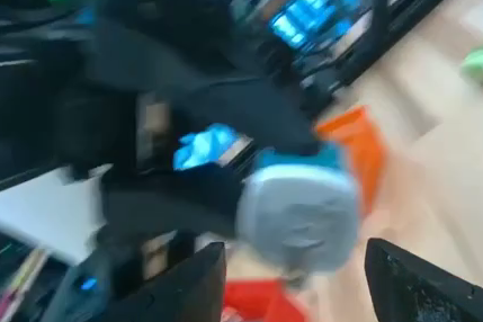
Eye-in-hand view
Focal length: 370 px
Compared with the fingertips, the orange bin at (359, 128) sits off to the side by 3 inches to the right.
